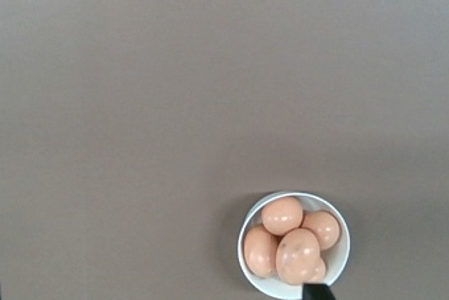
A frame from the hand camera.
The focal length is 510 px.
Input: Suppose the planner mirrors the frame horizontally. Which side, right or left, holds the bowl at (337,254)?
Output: Left
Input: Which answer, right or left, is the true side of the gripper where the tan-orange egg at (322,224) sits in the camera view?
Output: Right
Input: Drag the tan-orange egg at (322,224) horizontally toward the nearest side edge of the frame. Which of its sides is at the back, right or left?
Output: Left
